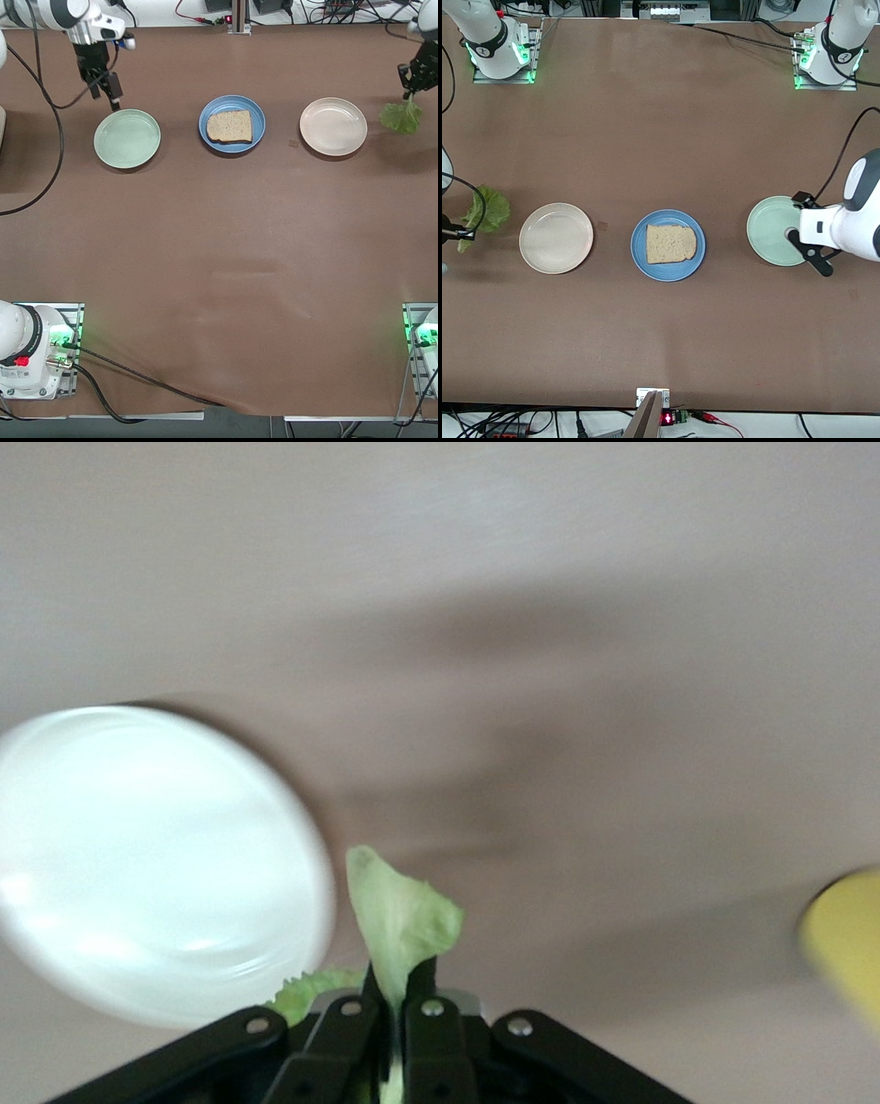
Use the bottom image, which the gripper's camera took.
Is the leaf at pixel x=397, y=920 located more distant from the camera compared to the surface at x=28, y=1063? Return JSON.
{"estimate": false}
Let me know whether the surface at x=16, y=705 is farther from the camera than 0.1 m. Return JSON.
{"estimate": true}
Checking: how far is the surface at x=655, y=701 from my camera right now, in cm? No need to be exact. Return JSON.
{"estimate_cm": 25}
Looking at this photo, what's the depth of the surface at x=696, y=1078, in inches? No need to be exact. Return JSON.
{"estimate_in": 13}
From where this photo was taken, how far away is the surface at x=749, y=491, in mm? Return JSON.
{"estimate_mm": 219}
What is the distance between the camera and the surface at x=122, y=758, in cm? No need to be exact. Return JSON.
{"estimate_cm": 28}
